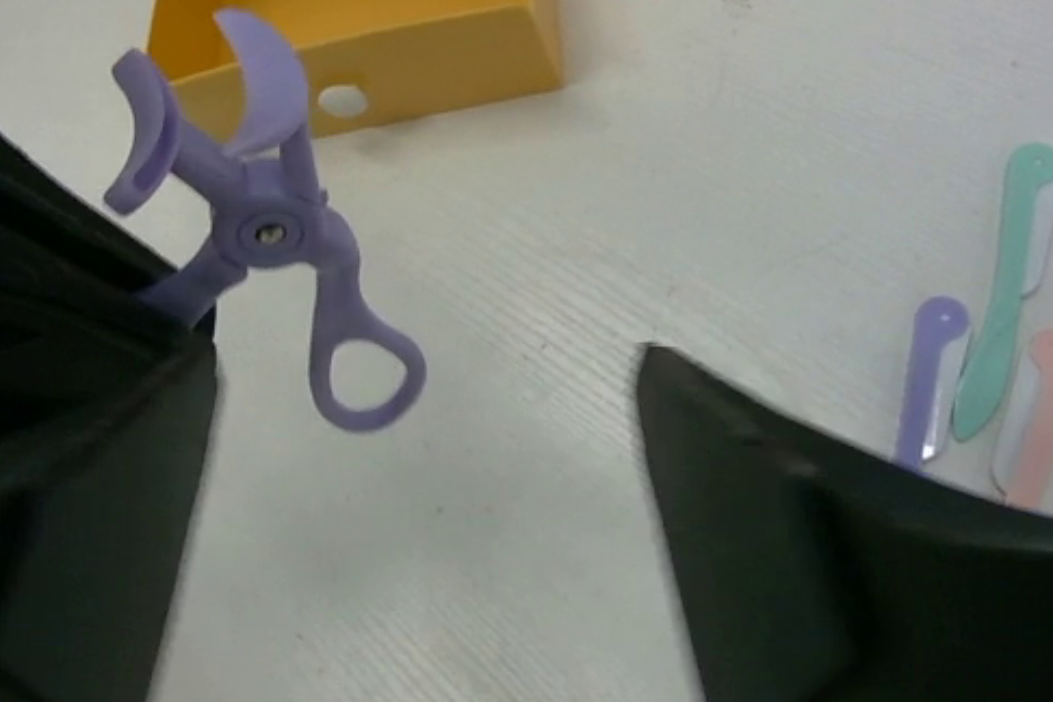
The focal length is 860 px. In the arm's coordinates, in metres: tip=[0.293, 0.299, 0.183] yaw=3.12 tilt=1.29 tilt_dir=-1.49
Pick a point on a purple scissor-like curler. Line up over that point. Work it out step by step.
Purple scissor-like curler: pixel (271, 215)
Spot straight below the gripper: (606, 493)
Error right in the picture ≈ -0.014 m
Error up in the picture ≈ 0.018 m
Picture right, in the arm's axes = (cos(yaw), sin(yaw)) = (cos(3.12), sin(3.12)) = (-1.000, 0.022)
Picture up, in the arm's axes = (-sin(yaw), cos(yaw)) = (-0.022, -1.000)
Move = error right × picture right + error up × picture up = -0.014 × (-1.000, 0.022) + 0.018 × (-0.022, -1.000) = (0.014, -0.018) m
Goal = tip + move = (0.293, 0.299) + (0.014, -0.018) = (0.307, 0.281) m
Length of the move = √(0.014² + (-0.018)²) = 0.023 m
Already lined up (within 0.02 m)? 0.023 ≥ 0.02, so no
